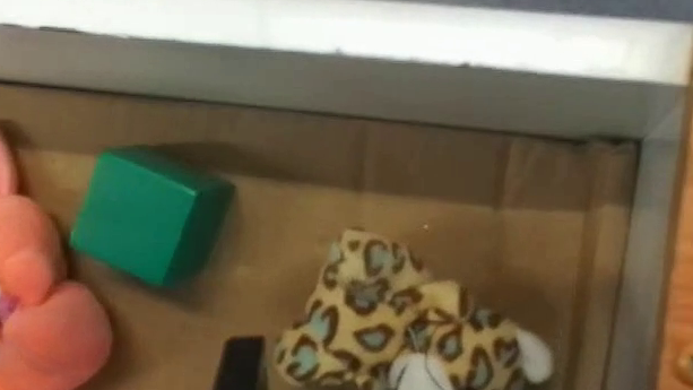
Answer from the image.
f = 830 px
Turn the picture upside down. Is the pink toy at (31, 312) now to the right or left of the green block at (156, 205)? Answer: right
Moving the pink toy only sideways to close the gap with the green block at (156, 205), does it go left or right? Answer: right
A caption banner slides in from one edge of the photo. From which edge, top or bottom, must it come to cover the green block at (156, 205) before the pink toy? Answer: top
